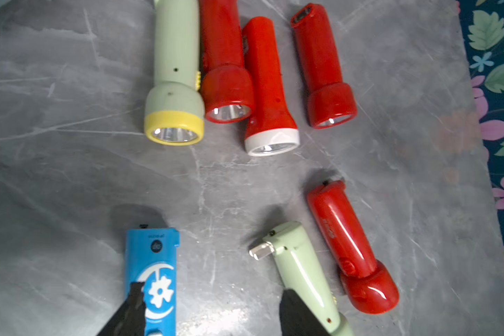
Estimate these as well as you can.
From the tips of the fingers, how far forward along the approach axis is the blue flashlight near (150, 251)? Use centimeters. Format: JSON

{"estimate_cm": 5.1}

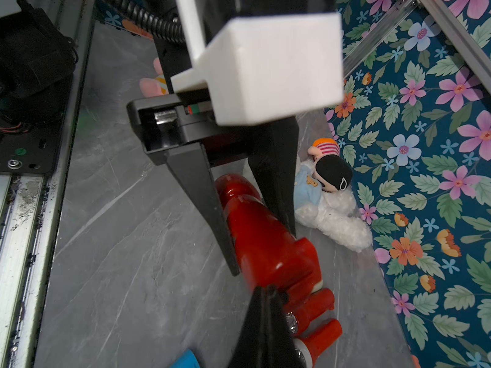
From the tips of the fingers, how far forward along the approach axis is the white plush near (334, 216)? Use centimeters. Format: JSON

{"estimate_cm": 29.8}

